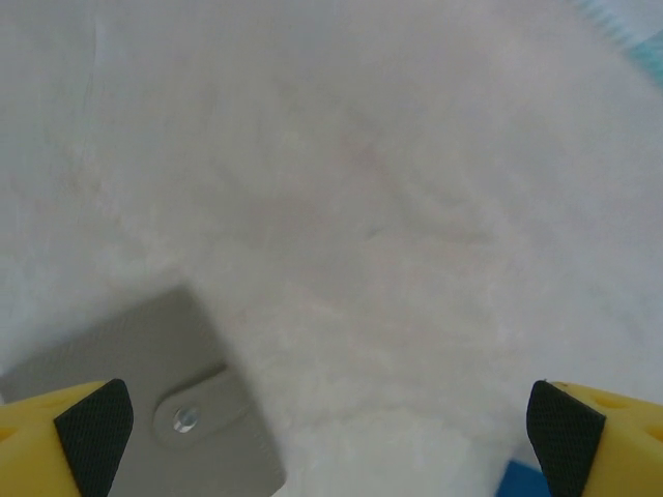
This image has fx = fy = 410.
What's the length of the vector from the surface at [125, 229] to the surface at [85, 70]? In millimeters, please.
84 mm
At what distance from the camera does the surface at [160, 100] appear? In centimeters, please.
21.3 cm
